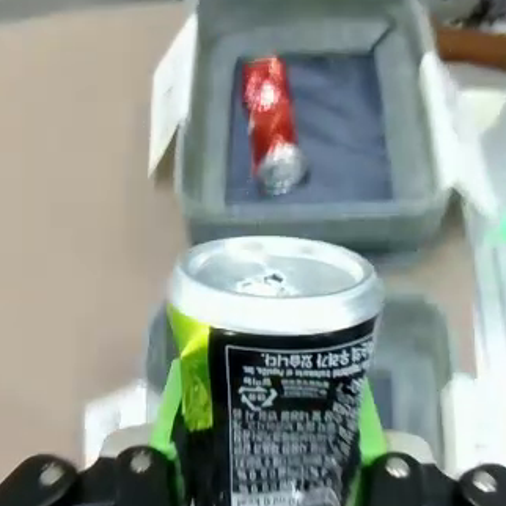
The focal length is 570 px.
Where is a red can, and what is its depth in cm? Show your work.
Pixel: (269, 121)
Edge pixels: (248, 130), (294, 121)
Span in the image = √((294 − 248)² + (130 − 121)²) = 47 px
Real span ≈ 4.5 cm
Depth = focal length × real span / span in the image = 570 × 4.5 / 47 = 54.6 cm
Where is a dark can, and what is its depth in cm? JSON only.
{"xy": [275, 395], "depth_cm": 11.3}
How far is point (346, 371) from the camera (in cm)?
11.2
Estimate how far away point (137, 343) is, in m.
0.499
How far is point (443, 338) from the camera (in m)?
0.390
